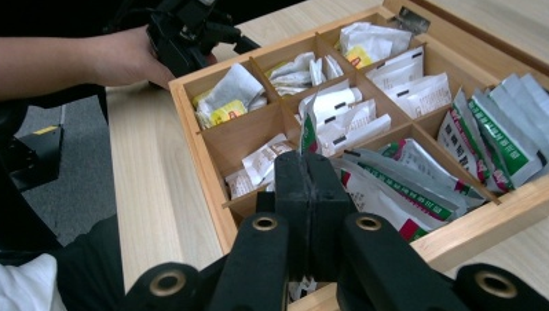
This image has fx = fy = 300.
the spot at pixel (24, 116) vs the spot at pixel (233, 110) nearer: The spot at pixel (233, 110)
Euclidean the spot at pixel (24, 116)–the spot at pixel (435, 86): 16 in
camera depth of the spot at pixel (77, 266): 12 in
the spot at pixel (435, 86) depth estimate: 10 in
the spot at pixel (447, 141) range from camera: 8 in
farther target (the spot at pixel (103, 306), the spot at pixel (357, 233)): The spot at pixel (103, 306)
